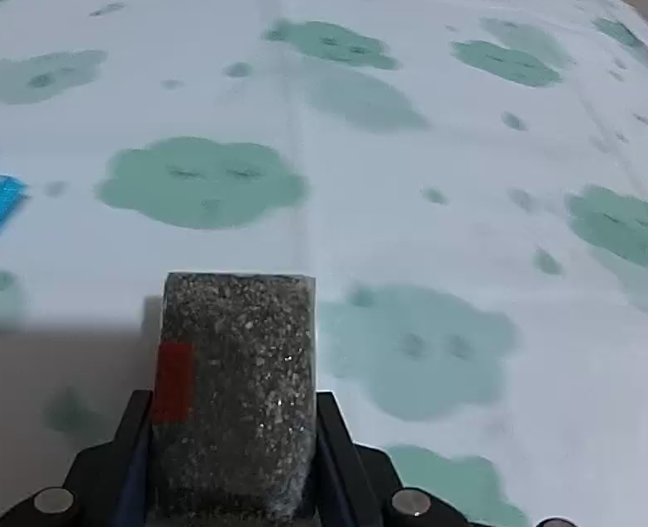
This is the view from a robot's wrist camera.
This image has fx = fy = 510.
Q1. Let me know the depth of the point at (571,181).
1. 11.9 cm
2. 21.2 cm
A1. 2

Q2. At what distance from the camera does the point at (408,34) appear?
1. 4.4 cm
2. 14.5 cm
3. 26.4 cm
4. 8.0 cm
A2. 3

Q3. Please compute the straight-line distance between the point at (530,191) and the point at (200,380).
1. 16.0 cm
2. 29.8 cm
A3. 1

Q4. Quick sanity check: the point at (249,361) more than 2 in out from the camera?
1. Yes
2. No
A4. 1

